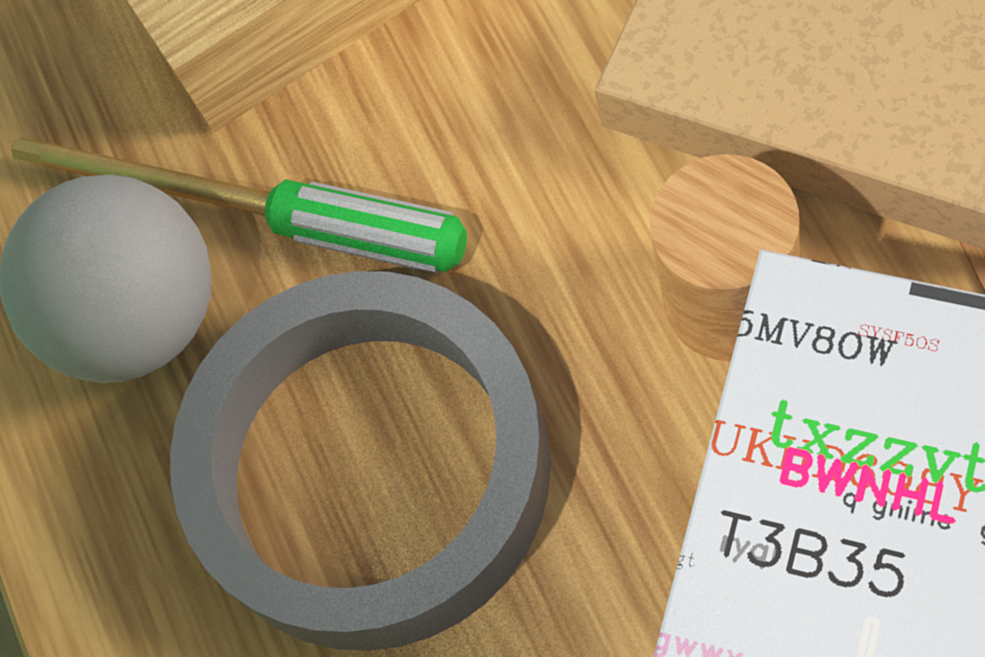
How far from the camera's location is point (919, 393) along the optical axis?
16.04 inches

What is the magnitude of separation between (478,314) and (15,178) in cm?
16.0

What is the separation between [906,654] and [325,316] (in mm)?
183

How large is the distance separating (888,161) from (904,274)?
0.110ft

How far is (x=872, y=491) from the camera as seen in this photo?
401mm

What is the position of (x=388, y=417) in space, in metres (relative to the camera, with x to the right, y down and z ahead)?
(-0.028, 0.024, 0.500)

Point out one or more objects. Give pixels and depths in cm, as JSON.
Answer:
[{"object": "ball", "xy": [105, 278], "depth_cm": 46.9}]

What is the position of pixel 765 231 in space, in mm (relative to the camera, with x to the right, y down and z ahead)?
(67, -24, 448)

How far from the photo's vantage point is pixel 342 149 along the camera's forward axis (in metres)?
0.533

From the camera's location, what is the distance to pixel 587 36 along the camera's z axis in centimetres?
53.4

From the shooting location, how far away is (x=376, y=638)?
46.5 cm

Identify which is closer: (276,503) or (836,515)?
(836,515)

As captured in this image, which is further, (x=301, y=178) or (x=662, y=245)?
(x=301, y=178)

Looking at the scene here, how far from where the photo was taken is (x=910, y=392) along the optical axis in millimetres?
408

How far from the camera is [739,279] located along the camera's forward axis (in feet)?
1.459

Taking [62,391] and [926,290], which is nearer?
[926,290]

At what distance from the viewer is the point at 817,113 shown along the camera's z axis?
486mm

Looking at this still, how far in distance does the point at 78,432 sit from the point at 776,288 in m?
0.208
